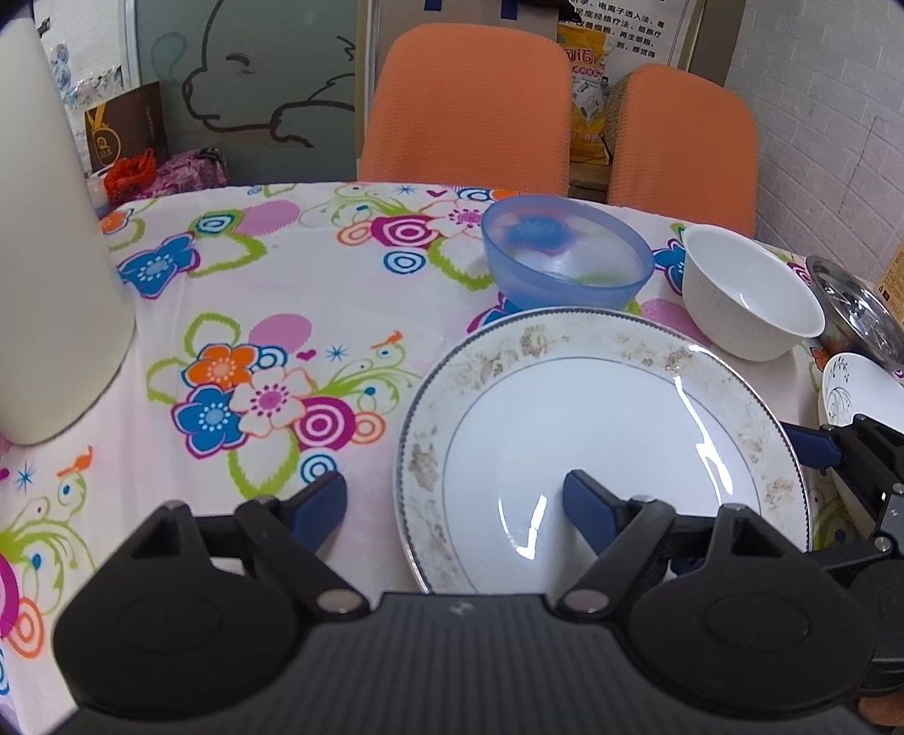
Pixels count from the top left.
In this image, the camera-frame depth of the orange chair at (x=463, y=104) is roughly 614 millimeters.
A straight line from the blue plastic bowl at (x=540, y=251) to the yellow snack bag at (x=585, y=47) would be 1002 millimeters long.
